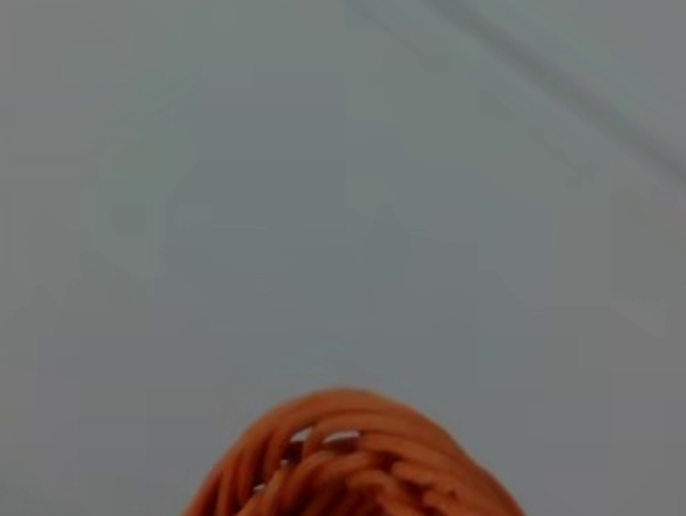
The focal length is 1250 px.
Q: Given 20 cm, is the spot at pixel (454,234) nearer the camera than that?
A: no
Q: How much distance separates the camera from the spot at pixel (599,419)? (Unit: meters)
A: Approximately 0.419 m.
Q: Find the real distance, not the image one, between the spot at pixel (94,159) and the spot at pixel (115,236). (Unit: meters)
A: My estimate is 0.029 m.
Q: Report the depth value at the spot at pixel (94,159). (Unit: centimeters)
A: It's roughly 45.5 cm from the lens.
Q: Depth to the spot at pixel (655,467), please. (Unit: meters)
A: Close to 0.416 m.
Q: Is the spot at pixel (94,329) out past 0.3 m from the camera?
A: yes
